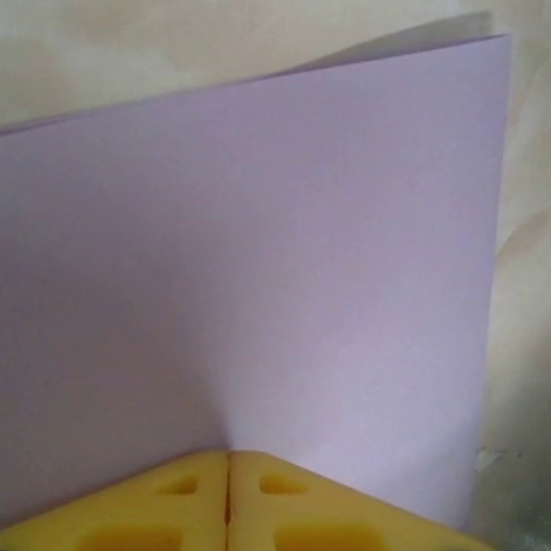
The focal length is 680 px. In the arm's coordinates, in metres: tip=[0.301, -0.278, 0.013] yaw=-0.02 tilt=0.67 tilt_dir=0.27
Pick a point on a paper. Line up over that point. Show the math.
Paper: at (24, 317)
Spot straight below the gripper: (225, 482)
Offset right in the image: about -0.027 m
Offset up in the image: about 0.031 m
Image right, in the arm's axes = (cos(yaw), sin(yaw)) = (cos(-0.02), sin(-0.02)) = (1.000, -0.020)
Image up, in the arm's axes = (-sin(yaw), cos(yaw)) = (0.020, 1.000)
Move = offset right * image right + offset up * image up = -0.027 * (1.000, -0.020) + 0.031 * (0.020, 1.000) = (-0.026, 0.032) m
New position = tip + move = (0.301, -0.278) + (-0.026, 0.032) = (0.275, -0.246) m
Distance to move = sqrt((-0.026)^2 + 0.032^2) = 0.041 m
Lined up already (within 0.02 m)? 0.041 >= 0.02, so no
